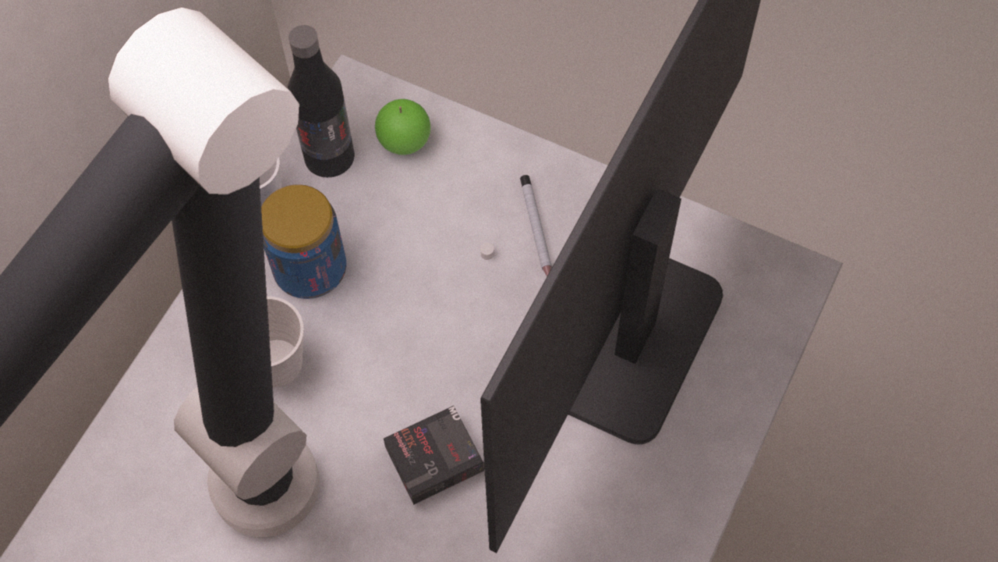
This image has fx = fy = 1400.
(1) Given 2.8 m, is the cap seen at [486, 250] nearer the camera than that? Answer yes or no.
Solution: yes
(2) Given 3.5 m, is the jar seen at [302, 241] nearer the camera than that? Answer yes or no.
Solution: yes
(3) Given 0.7 m, is point [674, 297] nearer the camera than that? Answer yes or no.
Solution: no
(4) Given 2 m, is the box seen at [433, 454] nearer the camera than that? Answer yes or no.
Solution: yes
(5) Given 2.2 m, is the bottle seen at [319, 108] nearer the camera than that? Answer yes or no.
Solution: yes
(6) Given 0.5 m, is point [148, 155] nearer the camera than that? Answer yes or no.
Solution: no
(7) how far away is point [427, 135] from the camera in this shot
I need it in metres. Tell me briefly.
Solution: Depth: 1.63 m.
(8) Give me the depth of point [557, 417]. I need it in metres. Tell me briefly.
Solution: That's 1.33 m.
